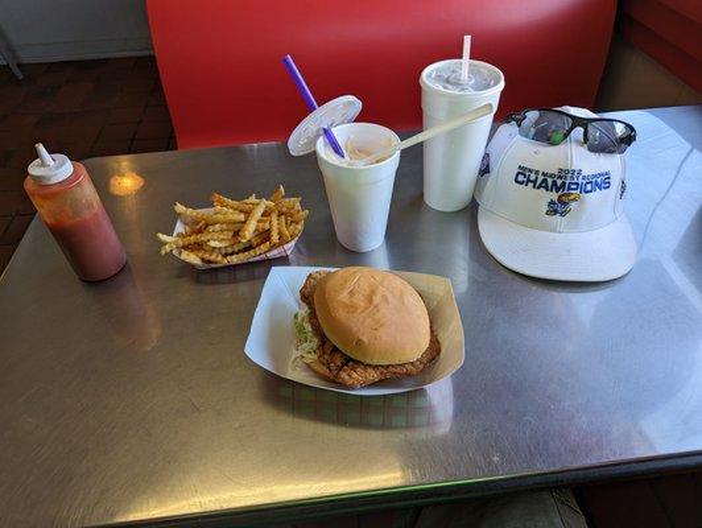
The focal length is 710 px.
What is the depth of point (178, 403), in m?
0.66
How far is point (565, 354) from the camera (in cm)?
68.3
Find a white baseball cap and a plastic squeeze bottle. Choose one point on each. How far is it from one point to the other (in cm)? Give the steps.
White baseball cap: pixel (554, 207), depth ≈ 76.8 cm
Plastic squeeze bottle: pixel (74, 215), depth ≈ 70.8 cm
Gap across the image ≈ 49.6 cm
Depth gap = 76.8 - 70.8 = 6.0 cm
Distance = √(gap across the image² + depth gap²) = √(49.6² + 6.0²) = 50.0 cm
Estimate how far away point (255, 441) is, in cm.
62.5
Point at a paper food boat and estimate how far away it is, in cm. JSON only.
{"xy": [292, 367], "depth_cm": 66.1}
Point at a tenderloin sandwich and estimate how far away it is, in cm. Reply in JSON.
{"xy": [363, 326], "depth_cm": 63.3}
